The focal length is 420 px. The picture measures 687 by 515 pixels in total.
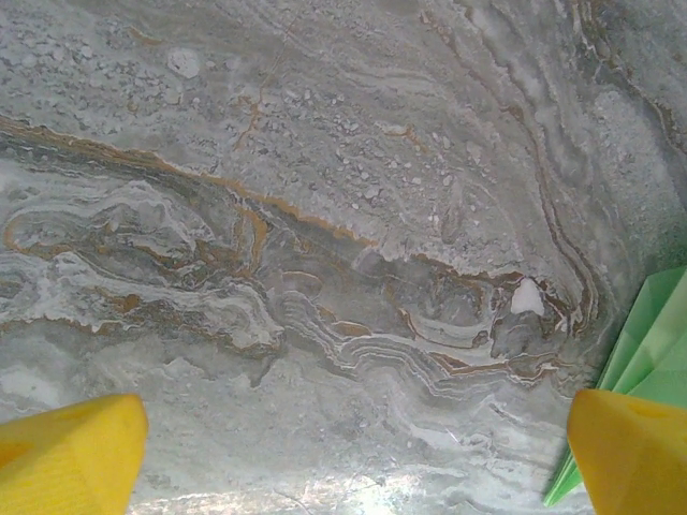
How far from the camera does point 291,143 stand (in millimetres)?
160

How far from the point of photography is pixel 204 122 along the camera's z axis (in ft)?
0.485

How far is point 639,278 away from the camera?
239 mm

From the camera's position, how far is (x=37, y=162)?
0.422 ft

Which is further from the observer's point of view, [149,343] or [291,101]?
[291,101]

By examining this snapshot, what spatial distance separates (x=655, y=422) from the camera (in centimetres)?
7.2

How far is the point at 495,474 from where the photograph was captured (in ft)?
0.645

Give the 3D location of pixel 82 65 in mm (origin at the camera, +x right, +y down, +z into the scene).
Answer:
(-85, -62, 133)

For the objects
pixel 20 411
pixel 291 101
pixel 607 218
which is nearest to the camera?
pixel 20 411

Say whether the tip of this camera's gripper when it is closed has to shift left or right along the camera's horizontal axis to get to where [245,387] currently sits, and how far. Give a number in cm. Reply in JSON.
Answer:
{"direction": "left", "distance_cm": 3.9}

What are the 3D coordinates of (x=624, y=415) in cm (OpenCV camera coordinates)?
(5.0, 2.9, 7.5)

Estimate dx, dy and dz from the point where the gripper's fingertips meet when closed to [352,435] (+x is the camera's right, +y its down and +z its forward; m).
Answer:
(0.000, 0.036, 0.075)

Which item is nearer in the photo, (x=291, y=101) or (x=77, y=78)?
(x=77, y=78)

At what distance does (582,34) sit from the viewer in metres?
0.223

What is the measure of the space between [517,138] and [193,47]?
14.9cm

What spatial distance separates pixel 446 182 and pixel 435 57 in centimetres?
5.6

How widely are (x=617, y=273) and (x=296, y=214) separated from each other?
0.185 m

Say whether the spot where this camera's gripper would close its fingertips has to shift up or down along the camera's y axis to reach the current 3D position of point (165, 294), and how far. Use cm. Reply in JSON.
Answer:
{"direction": "up", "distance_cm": 2.3}

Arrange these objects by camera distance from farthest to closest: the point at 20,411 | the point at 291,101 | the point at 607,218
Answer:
the point at 607,218, the point at 291,101, the point at 20,411

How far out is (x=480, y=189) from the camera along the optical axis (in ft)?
0.639

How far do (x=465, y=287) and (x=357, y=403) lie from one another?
0.231 feet

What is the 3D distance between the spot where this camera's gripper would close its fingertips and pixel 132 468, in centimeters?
4.9

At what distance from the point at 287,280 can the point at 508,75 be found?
146 millimetres

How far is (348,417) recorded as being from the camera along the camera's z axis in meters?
0.168

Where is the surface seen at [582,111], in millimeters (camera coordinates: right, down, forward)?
(124, -78, 222)

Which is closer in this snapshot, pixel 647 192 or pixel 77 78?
pixel 77 78

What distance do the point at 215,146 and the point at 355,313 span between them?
0.082 meters
